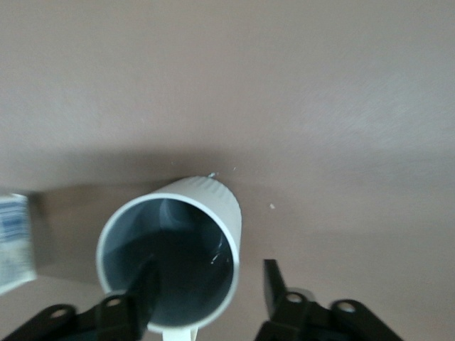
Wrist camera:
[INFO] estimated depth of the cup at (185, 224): 234 mm
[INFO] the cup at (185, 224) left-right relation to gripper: left
